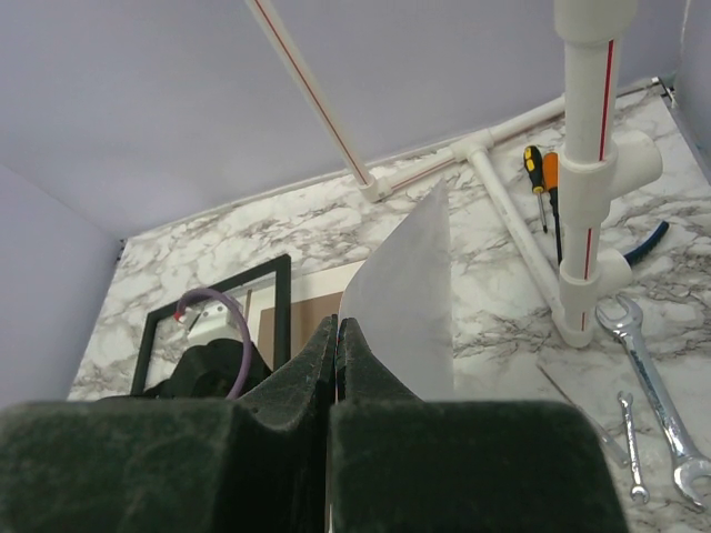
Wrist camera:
* **the surface at (696, 100) → the surface at (560, 71) length:** 19.0 cm
* **the surface at (102, 200) camera distance:** 95.8 cm
* **farther from camera (the surface at (313, 248) vs the surface at (587, 245)):** The surface at (313, 248)
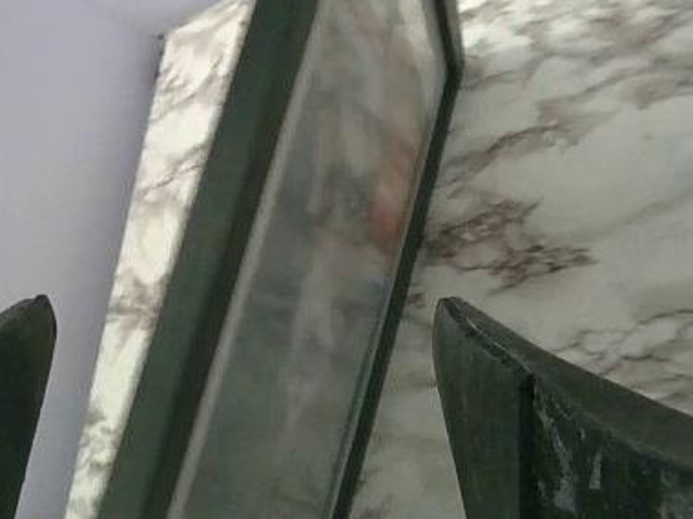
* **the surface at (159, 152) → the surface at (455, 254) length:** 43.7 cm
* **the surface at (546, 283) camera distance:** 46.5 cm
* **farther from camera (the surface at (455, 254) vs the surface at (159, 152)):** The surface at (159, 152)
